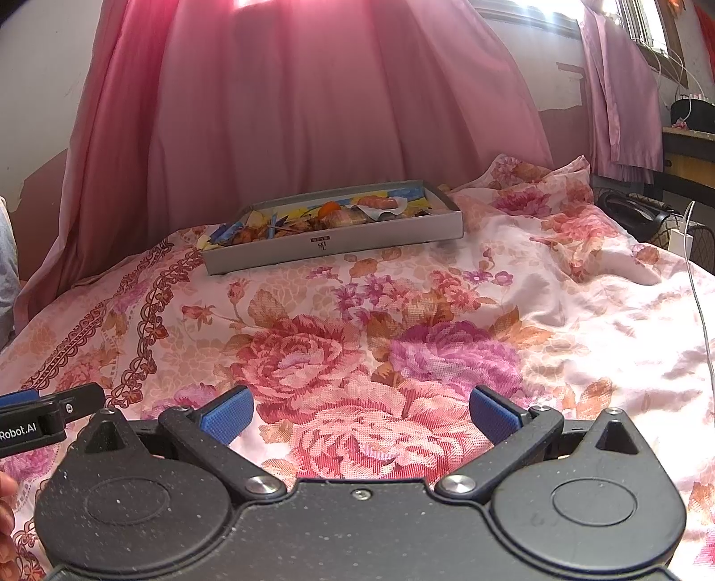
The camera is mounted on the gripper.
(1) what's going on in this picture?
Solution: a dark gripper with blue pads is held over a bed-like surface with a floral cover, with a shallow grey box of mixed items on it and pink curtains behind.
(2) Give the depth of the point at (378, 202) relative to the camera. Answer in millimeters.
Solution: Maybe 426 mm.
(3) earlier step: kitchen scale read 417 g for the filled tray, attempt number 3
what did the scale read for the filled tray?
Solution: 417 g
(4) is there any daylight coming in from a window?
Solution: yes, at the top right
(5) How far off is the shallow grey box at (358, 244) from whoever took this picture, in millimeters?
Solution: That's 408 mm.
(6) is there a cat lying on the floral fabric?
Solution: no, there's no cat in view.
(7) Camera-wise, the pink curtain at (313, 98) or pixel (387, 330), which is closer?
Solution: Should be pixel (387, 330).
